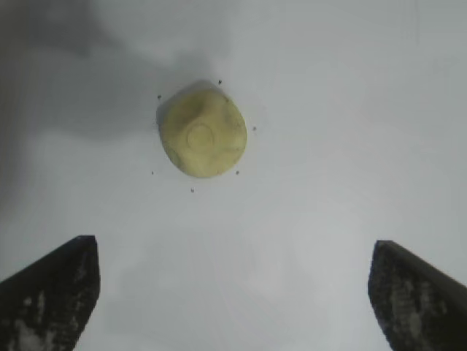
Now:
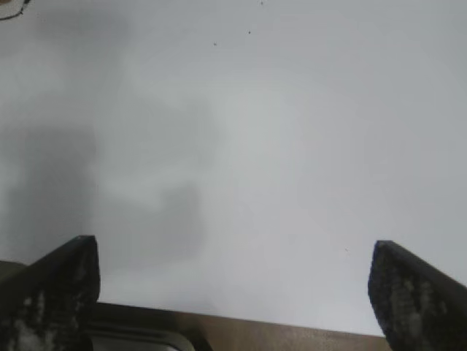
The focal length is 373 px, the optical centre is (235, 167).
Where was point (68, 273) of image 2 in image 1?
on the gripper
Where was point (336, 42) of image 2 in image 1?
[348, 197]
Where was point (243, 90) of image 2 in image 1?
[234, 262]
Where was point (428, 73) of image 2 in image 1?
[456, 236]
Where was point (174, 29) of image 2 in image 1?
[145, 185]
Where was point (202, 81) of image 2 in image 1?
[185, 253]
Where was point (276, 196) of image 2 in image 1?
out of view
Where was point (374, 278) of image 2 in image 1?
on the gripper
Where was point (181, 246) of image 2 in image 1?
out of view
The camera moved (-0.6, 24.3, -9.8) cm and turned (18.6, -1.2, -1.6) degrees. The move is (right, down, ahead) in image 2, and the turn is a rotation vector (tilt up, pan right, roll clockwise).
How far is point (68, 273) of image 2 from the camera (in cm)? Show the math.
Same point in image 1: it moves with the camera, so can't triangulate
Estimated depth ≈ 9.9 cm
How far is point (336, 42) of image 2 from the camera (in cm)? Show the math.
Same point in image 1: (348, 197)
Lens distortion: small
Without the rotation = (348, 197) rotated by (-18.6, 1.2, 1.6) degrees = (364, 331)
Parallax in y = 331 - 42 = 289 px
Pixels from centre = 331 - 167 = 164 px
Depth = (focal length * move down - pixels from centre * move ahead) / parallax = (373 * 24.3 - 164 * (-9.8)) / 289 = (9063.9 - (-1607.2)) / 289 = 10671.1 / 289 = 36.9 cm
